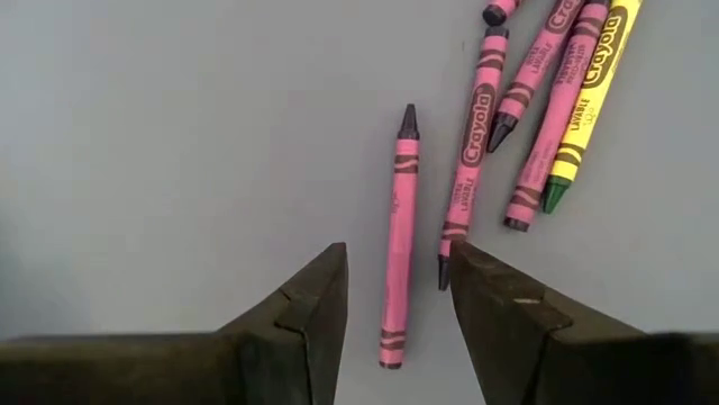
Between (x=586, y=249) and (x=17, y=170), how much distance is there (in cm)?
20.9

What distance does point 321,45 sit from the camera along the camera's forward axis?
0.419 feet

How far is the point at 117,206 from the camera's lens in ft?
0.442

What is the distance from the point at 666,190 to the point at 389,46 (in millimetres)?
104

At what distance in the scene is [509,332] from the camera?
7.3cm

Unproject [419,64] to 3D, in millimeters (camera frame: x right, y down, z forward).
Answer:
(21, -47, 125)

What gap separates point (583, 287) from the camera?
0.121m

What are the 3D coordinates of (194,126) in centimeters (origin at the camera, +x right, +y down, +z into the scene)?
(-6.0, -2.7, 13.2)

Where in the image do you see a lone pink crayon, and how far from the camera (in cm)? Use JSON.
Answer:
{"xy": [398, 235], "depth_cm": 12.1}

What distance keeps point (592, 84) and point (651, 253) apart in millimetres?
59

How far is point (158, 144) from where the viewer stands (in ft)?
0.437

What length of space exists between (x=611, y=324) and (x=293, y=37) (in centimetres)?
12.3

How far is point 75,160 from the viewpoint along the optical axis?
13.6 centimetres

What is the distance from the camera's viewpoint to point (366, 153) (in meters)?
0.127

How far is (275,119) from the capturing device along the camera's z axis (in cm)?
12.9
